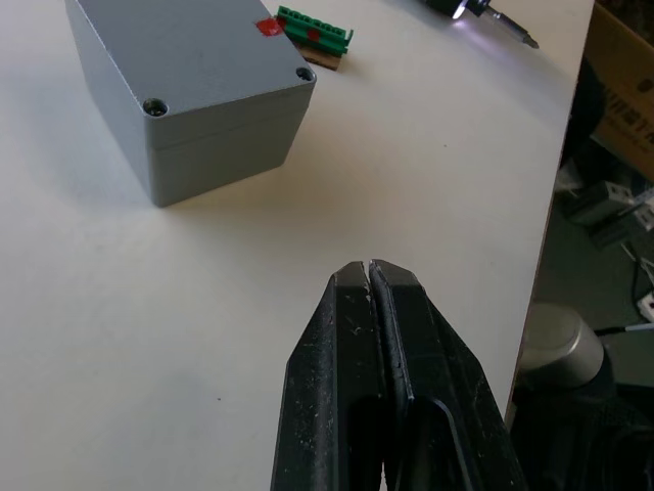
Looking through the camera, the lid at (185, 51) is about 14.9 cm away.
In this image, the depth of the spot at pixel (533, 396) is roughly 34.5 cm.
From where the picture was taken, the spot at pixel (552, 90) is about 33.9 cm away.
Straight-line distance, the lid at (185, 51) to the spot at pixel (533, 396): 36.6 cm.
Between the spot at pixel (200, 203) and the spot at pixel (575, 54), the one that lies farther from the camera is the spot at pixel (575, 54).
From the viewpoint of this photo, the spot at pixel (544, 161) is 29.8 cm away.
